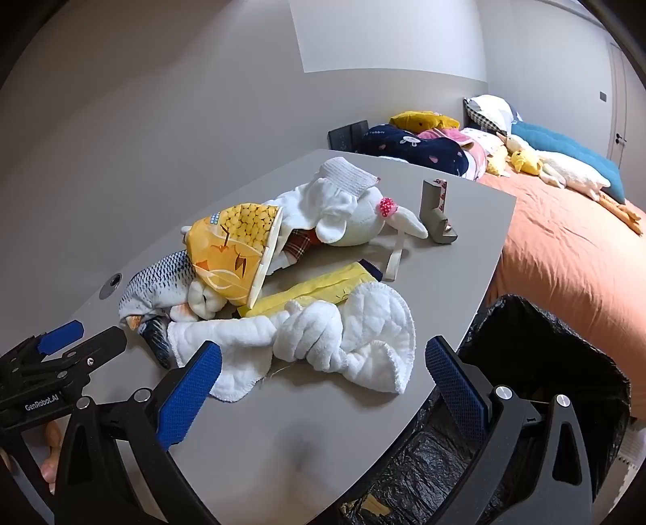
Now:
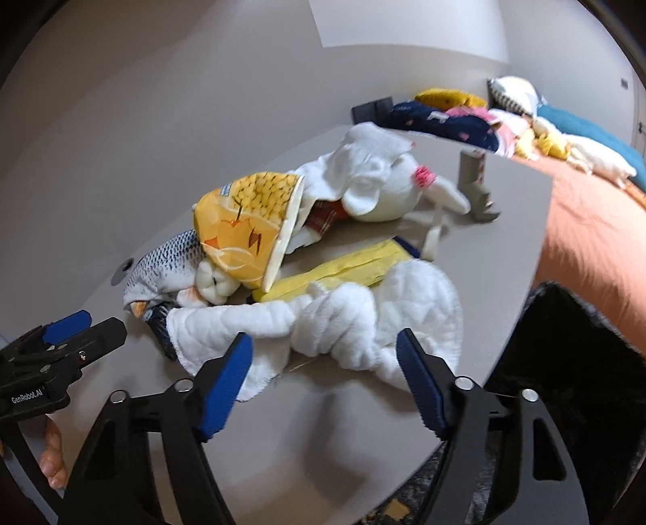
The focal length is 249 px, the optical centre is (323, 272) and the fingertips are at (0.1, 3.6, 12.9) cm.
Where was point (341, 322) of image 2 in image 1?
[313, 333]
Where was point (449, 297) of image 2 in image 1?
[403, 311]
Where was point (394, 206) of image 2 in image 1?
[360, 234]
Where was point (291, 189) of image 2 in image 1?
[272, 220]
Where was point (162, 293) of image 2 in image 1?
[156, 308]
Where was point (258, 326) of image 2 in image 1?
[246, 337]
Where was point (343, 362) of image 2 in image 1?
[316, 365]
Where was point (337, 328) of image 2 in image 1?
[310, 338]
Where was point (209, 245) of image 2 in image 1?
[200, 267]
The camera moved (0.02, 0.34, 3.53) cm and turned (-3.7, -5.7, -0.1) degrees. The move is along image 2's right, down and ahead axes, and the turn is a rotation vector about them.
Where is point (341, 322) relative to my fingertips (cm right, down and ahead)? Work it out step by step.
In image 1: (313, 333)
Lens distortion: small
Without the rotation = (313, 333) rotated by (3.7, 5.7, 0.1) degrees = (338, 316)
Parallax in y = 316 - 322 = -6 px, too small to triangulate
Depth by eye ≈ 13.5 cm
Right of the camera = (x - centre x) * depth / focal length = (341 - 323) * 13.5 / 249 = 1.0 cm
Down from the camera = (y - centre y) * depth / focal length = (322 - 272) * 13.5 / 249 = 2.7 cm
From the fingertips = (right, down, depth) - fingertips = (1.0, 2.7, 13.5) - (0.1, 3.6, 12.9) = (0.9, -0.9, 0.6) cm
Between the fingers? maybe
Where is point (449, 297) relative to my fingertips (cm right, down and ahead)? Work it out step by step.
In image 1: (403, 311)
Lens distortion: too large to triangulate
Depth by eye ≈ 13.9 cm
Right of the camera ≈ 7.8 cm
Down from the camera ≈ 1.5 cm
From the fingertips = (right, down, depth) - fingertips = (7.8, 1.5, 13.9) - (0.1, 3.6, 12.9) = (7.7, -2.1, 1.0) cm
Between the fingers? no
